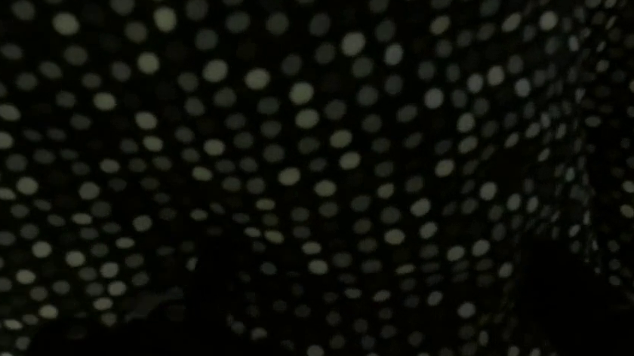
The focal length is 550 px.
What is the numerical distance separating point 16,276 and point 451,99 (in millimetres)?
124

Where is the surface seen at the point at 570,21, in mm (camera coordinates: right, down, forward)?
(64, -39, 147)

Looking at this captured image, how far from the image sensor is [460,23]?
13.2 centimetres

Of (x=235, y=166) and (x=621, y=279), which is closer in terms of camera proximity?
(x=235, y=166)

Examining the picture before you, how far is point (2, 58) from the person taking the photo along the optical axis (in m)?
0.12

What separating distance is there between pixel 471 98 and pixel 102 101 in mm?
89

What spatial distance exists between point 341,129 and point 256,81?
2.4cm

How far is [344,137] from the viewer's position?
0.14m

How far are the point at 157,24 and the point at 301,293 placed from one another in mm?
82

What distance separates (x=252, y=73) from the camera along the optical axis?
126 mm

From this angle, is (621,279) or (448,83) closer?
(448,83)

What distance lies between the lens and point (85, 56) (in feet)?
0.40

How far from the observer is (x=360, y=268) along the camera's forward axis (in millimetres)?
153

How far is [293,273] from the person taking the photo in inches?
6.06

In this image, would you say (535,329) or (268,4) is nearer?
(268,4)

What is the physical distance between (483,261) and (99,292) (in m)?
0.11

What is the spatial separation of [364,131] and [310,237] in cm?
3.2

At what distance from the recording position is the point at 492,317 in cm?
16.5

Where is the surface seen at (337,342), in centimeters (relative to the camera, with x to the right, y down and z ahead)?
(0.6, 4.8, 16.0)

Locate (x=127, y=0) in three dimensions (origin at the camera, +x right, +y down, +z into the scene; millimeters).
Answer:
(-40, -38, 117)

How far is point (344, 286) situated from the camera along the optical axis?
0.511ft
